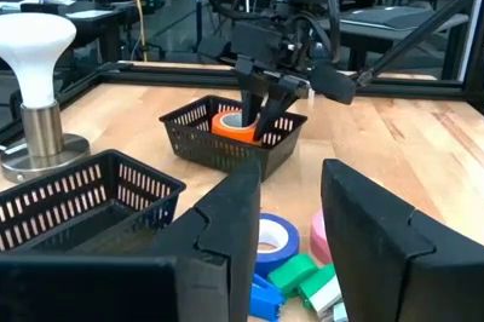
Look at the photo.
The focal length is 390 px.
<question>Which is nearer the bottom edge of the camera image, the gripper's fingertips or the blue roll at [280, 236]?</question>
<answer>the blue roll at [280, 236]</answer>
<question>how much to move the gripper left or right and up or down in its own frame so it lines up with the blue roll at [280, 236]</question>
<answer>right: 1.3 cm / down: 16.8 cm</answer>
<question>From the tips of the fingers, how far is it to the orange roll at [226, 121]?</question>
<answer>about 39.5 cm</answer>
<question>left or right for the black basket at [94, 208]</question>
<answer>left</answer>
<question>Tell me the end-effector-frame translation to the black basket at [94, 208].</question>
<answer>left: 16.8 cm / down: 17.1 cm / forward: 23.4 cm</answer>
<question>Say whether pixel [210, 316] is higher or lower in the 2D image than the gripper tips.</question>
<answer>lower</answer>
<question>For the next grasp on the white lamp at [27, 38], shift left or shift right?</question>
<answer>left</answer>
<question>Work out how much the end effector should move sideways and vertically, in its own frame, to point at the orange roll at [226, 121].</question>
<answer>left: 4.5 cm / down: 13.1 cm</answer>
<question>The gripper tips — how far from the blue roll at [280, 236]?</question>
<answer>about 25.3 cm</answer>
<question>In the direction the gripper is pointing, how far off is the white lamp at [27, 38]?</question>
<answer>about 30.0 cm</answer>
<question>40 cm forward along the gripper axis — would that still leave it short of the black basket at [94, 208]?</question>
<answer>no</answer>
